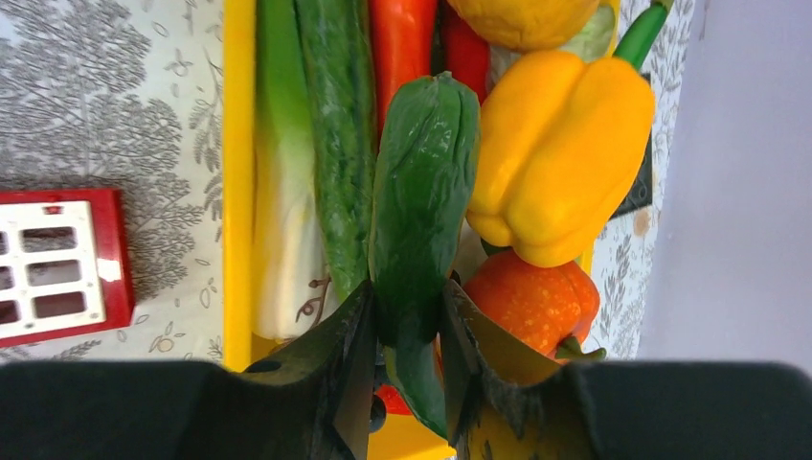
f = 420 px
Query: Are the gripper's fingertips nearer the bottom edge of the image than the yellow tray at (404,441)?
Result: no
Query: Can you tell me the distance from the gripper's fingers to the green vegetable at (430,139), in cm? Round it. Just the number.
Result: 7
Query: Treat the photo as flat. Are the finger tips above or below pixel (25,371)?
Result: above
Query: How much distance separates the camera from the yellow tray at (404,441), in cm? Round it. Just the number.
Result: 25
